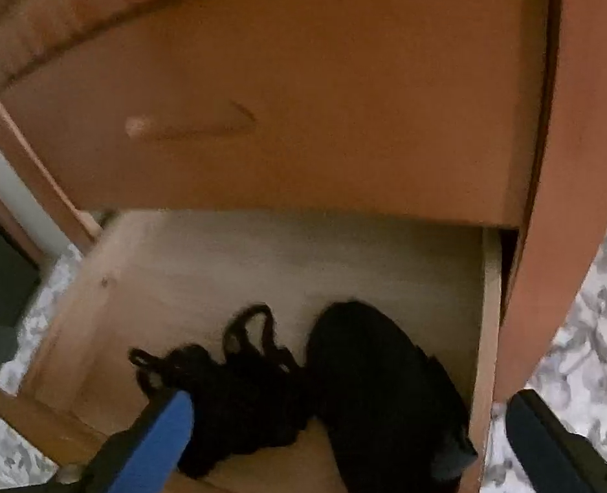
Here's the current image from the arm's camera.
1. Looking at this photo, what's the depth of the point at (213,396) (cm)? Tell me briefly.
Somewhere near 25.3 cm.
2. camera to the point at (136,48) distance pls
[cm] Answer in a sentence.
Its depth is about 18.1 cm.
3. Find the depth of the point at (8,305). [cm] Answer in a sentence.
I'd say 132.2 cm.
